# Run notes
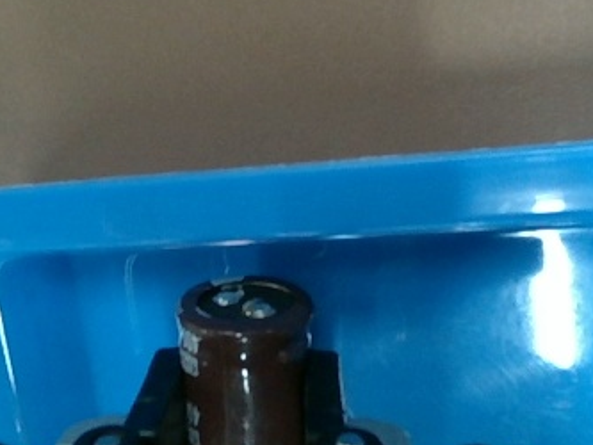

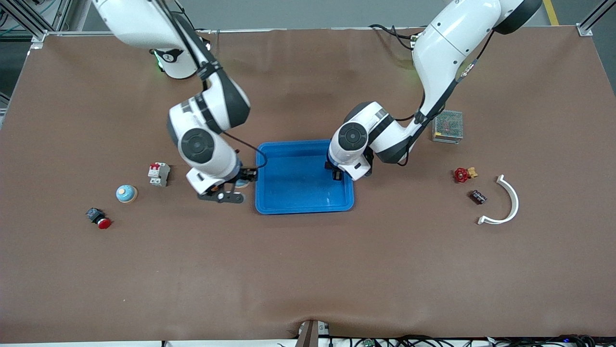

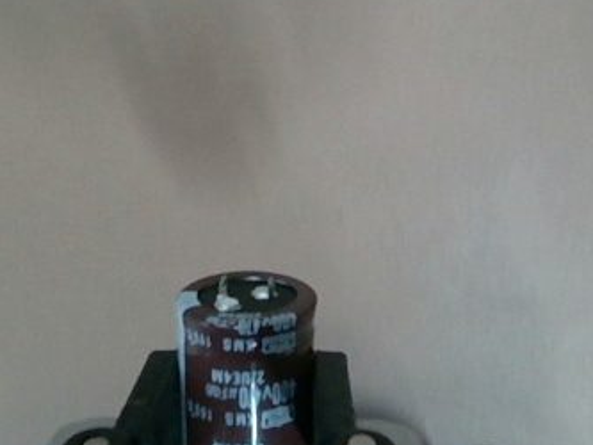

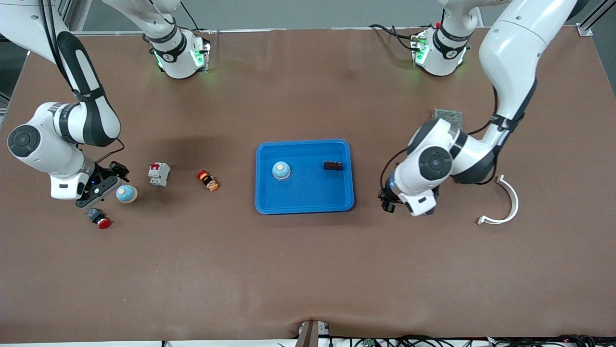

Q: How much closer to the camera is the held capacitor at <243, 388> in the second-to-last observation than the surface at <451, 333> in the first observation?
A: 2.3 cm
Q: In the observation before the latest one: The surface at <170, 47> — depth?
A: 23.6 cm
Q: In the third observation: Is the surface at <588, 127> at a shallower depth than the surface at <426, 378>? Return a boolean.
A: true
